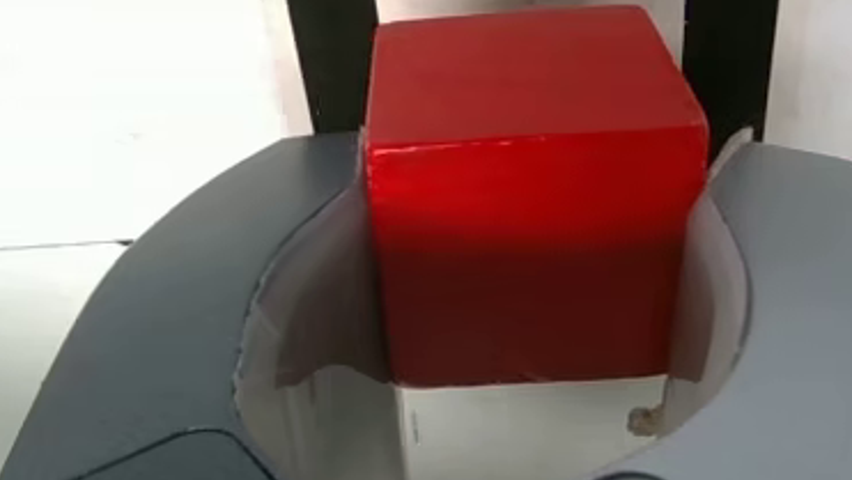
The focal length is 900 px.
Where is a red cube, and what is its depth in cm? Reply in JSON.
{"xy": [536, 138], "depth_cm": 10.1}
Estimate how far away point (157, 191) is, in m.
0.213
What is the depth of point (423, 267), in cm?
11.0
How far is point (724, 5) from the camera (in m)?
0.177
